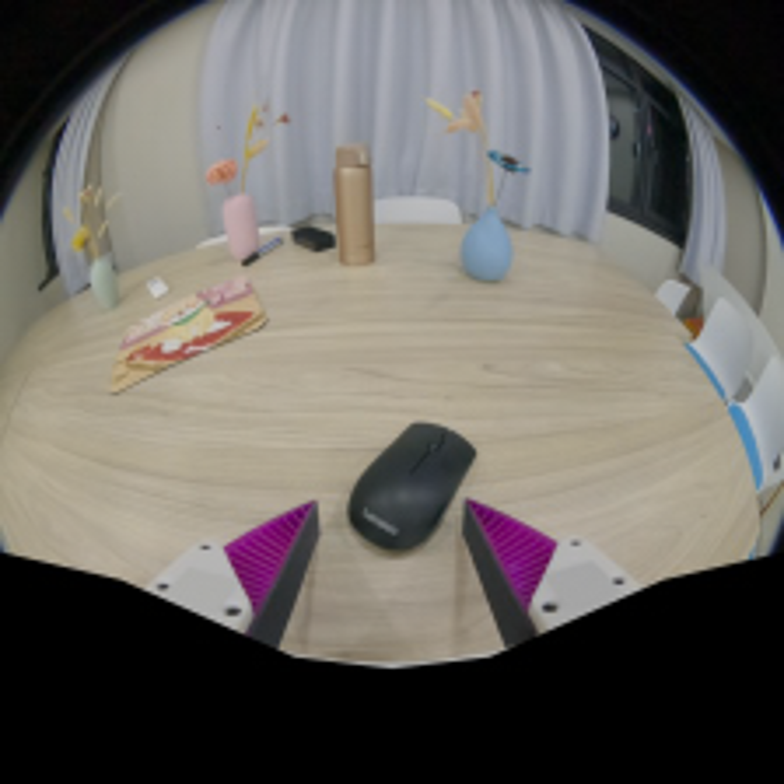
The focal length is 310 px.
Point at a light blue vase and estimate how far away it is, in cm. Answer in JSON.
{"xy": [484, 250], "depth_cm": 41.5}
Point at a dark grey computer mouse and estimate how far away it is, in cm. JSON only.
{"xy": [407, 491], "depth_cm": 18.4}
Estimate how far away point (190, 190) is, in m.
0.83
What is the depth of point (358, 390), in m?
0.29
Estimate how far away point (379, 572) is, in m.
0.17
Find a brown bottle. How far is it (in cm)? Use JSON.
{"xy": [351, 162], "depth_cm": 36.9}
